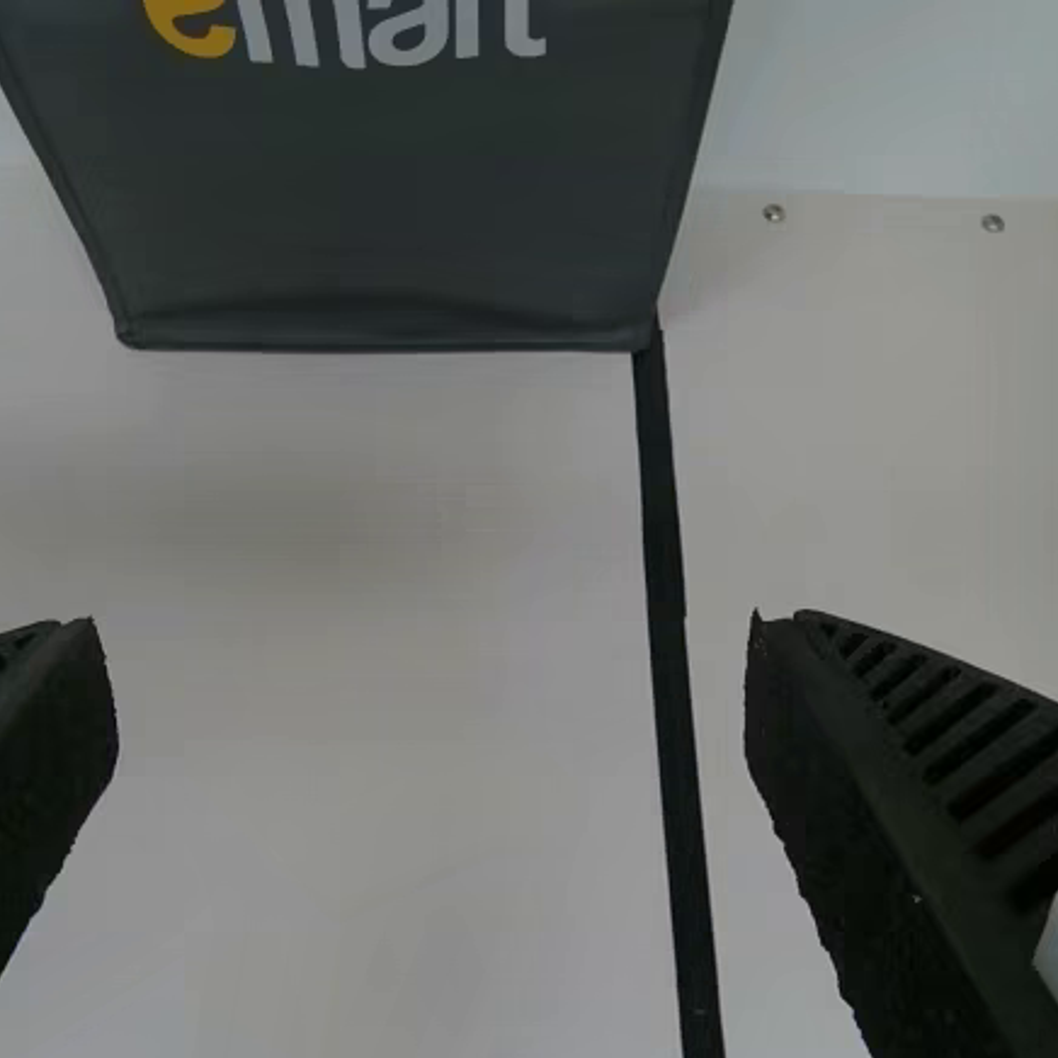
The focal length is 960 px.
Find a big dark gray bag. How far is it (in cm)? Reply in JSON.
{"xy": [282, 171], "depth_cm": 41.5}
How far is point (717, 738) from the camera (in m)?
0.447
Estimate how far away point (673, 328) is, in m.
0.549
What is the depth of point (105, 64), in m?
0.364
